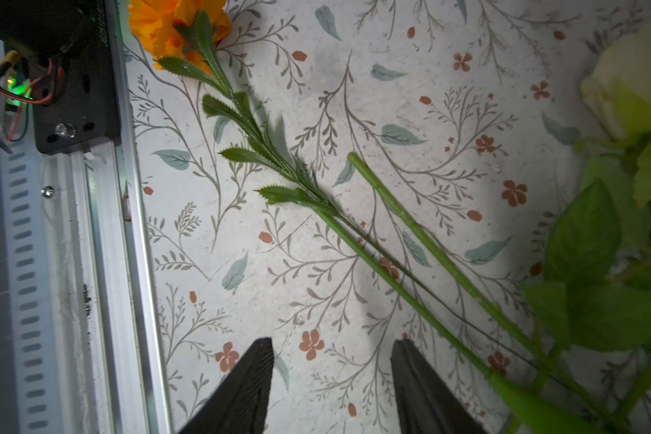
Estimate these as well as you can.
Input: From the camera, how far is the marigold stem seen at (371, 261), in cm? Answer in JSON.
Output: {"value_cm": 16.3}
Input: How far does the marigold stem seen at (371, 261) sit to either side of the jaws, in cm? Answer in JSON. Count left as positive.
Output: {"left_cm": -2.4}
